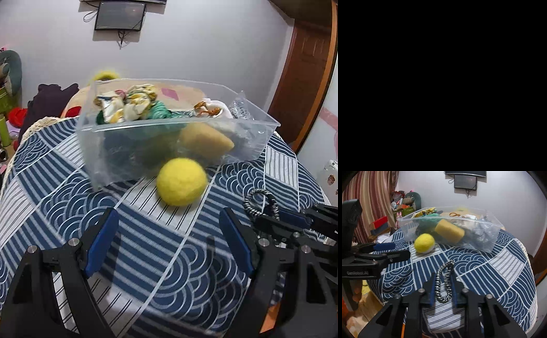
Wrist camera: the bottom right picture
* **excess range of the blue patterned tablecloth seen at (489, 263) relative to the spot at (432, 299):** 2.8 inches
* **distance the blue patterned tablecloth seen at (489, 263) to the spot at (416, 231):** 7.5 inches
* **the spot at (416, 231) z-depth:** 7.7 inches
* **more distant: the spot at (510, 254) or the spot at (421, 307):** the spot at (510, 254)
